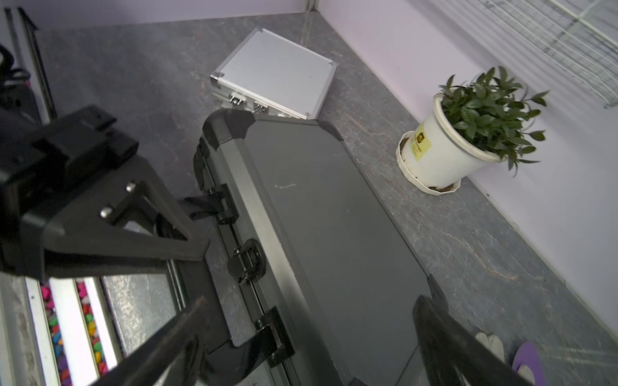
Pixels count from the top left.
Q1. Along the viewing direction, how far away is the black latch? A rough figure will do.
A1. 17 cm

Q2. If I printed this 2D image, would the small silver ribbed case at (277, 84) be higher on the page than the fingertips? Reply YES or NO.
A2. YES

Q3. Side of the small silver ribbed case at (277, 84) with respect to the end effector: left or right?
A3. Left

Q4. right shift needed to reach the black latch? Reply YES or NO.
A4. NO

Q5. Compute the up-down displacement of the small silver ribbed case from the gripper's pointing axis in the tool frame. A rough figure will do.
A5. 7 cm up

